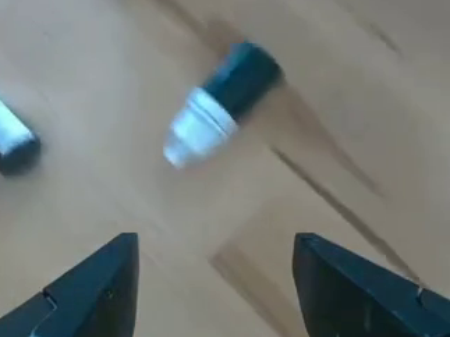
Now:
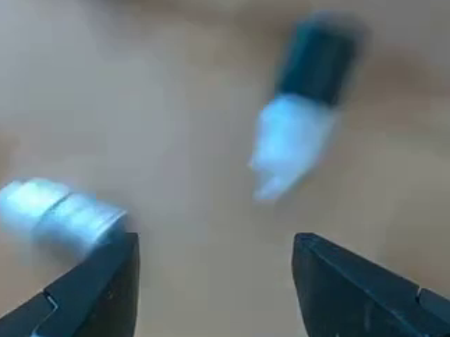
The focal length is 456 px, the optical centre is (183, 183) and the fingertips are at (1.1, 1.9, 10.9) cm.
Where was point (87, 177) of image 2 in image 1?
[25, 93]
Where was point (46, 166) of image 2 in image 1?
out of view
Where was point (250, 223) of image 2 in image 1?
[146, 182]
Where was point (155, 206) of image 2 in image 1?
[72, 140]
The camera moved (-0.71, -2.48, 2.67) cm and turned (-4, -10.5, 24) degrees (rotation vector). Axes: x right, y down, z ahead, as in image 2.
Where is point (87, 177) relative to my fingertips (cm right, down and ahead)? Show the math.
In image 1: (25, 93)
Lens distortion: small
Without the rotation = (25, 93) rotated by (4, 10.5, -24) degrees = (83, 119)
Parallax in y = 119 - 177 = -58 px
Pixels from centre = 119 - 183 = -64 px
Depth = (focal length × move down - pixels from centre × move ahead) / parallax = (456 × (-2.48) - (-64) × 2.67) / (-58) = (-1130.88 - (-170.88)) / (-58) = -960 / (-58) = 16.6 cm
Right of the camera = (x - centre x) × depth / focal length = (87 - 183) × 16.6 / 456 = -3.5 cm
Down from the camera = (y - centre y) × depth / focal length = (177 - 183) × 16.6 / 456 = -0.2 cm
From the fingertips = (right, down, depth) - fingertips = (-3.5, -0.2, 16.6) - (1.1, 1.9, 10.9) = (-4.6, -2.1, 5.7) cm
If I closed now, would that point be between the fingertips? no
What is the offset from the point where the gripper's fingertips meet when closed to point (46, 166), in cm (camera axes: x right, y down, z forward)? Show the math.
In image 1: out of view, so can't triangulate
Depth ≈ 17.0 cm
Right of the camera = (x - centre x) × depth / focal length = (46 - 183) × 17.0 / 456 = -5.1 cm
Down from the camera = (y - centre y) × depth / focal length = (166 - 183) × 17.0 / 456 = -0.6 cm
From the fingertips = (right, down, depth) - fingertips = (-5.1, -0.6, 17.0) - (1.1, 1.9, 10.9) = (-6.2, -2.5, 6.1) cm
If I closed now, would that point be between the fingertips? no
